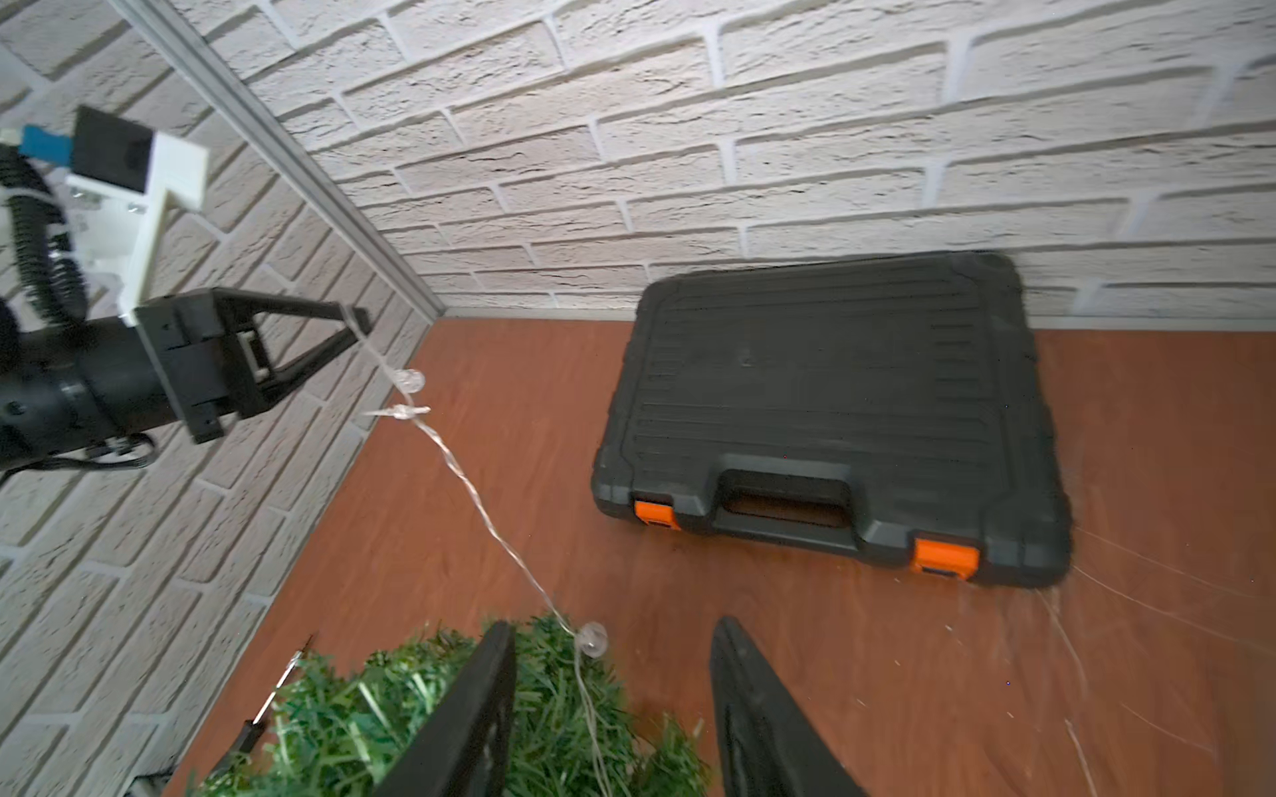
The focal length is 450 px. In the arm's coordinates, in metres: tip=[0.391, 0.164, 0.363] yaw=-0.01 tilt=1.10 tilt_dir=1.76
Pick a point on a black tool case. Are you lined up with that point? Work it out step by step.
Black tool case: at (829, 386)
Going straight down, the gripper lands at: (772, 702)
Offset right in the image ≈ 0.095 m
Offset up in the image ≈ 0.217 m
Image right, in the arm's axes = (cos(yaw), sin(yaw)) = (cos(-0.01), sin(-0.01)) = (1.000, -0.010)
Image up, in the arm's axes = (-sin(yaw), cos(yaw)) = (0.010, 1.000)
Move = offset right · image right + offset up · image up = 0.095 · (1.000, -0.010) + 0.217 · (0.010, 1.000) = (0.097, 0.216) m
Goal = tip + move = (0.391, 0.164) + (0.097, 0.216) = (0.488, 0.380) m
Distance to move = √(0.097² + 0.216²) = 0.237 m
Lined up (within 0.02 m)? 0.237 ≥ 0.02, so no
